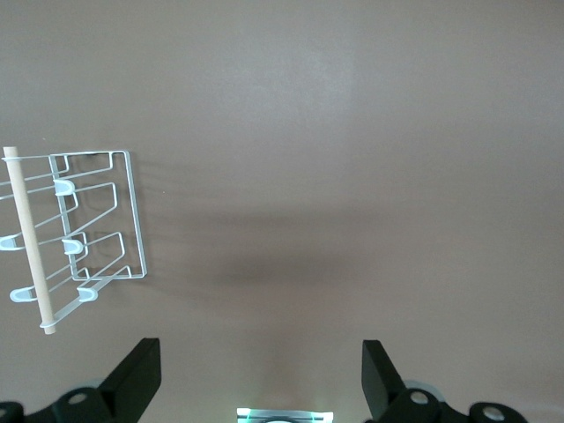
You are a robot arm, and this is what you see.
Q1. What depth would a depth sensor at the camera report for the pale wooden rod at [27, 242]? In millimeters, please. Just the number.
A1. 427

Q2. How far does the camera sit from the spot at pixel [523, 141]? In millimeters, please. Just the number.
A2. 577

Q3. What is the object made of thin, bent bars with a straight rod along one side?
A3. A wire rack

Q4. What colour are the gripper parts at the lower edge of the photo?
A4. The gripper parts are black.

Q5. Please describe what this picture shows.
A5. The picture shows a white wire rack with a pale rod on the left side of a plain greyish-beige surface, with black gripper parts and a small, brightly lit object visible along the bottom edge.

